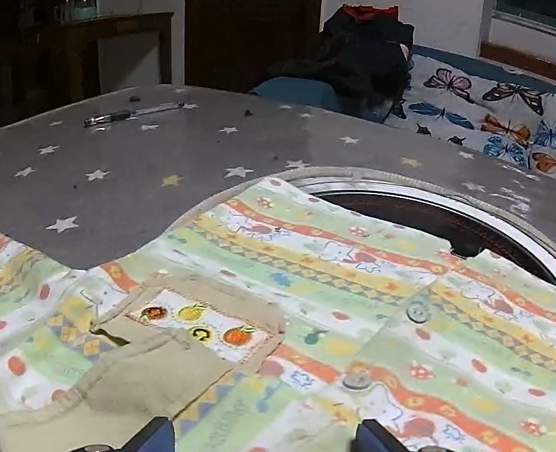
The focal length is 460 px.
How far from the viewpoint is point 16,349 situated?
0.182 metres

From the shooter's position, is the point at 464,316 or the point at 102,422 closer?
the point at 102,422

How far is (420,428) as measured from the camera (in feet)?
0.549

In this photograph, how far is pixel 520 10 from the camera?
86.52 inches

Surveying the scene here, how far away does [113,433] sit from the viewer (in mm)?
142

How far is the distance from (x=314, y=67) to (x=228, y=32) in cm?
117.2

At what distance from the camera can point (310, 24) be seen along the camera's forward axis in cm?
221.9

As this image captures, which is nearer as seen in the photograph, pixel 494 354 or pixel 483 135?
pixel 494 354

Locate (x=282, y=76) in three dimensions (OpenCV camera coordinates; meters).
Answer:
(0.016, -0.539, 1.595)

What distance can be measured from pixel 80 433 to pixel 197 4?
109.62 inches

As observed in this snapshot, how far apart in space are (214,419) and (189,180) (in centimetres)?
27.4

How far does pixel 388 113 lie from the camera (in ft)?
5.900

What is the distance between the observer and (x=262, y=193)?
1.191 feet

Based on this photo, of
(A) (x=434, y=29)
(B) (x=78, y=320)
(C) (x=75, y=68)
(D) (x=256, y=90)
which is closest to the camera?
(B) (x=78, y=320)

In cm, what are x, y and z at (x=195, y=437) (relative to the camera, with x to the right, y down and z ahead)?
(-2.8, 7.0, 14.0)

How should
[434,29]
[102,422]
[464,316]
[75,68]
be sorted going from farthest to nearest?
[75,68], [434,29], [464,316], [102,422]

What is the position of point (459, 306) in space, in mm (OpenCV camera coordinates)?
(108, 44, 254)

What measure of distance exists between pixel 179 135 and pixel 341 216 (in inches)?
9.67

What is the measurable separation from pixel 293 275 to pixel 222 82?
8.447ft

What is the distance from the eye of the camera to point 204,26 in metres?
2.570

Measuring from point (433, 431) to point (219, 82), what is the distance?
2.716 meters

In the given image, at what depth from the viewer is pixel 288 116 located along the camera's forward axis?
0.609 metres

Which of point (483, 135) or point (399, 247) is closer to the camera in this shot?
point (399, 247)
